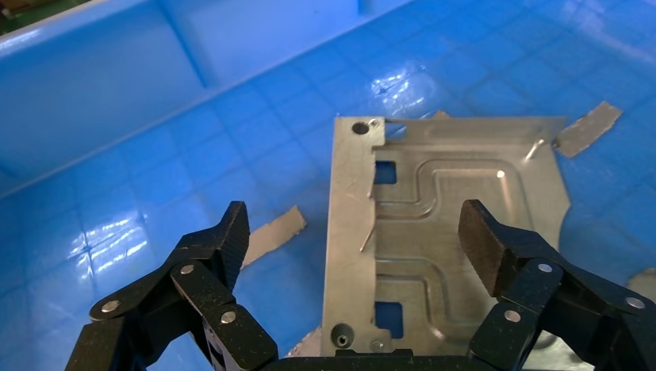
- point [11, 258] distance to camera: 23.0 centimetres.
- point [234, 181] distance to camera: 24.0 centimetres.
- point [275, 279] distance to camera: 19.9 centimetres.
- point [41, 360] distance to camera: 19.1 centimetres.
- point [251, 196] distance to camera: 23.2 centimetres.
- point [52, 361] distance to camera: 19.0 centimetres.
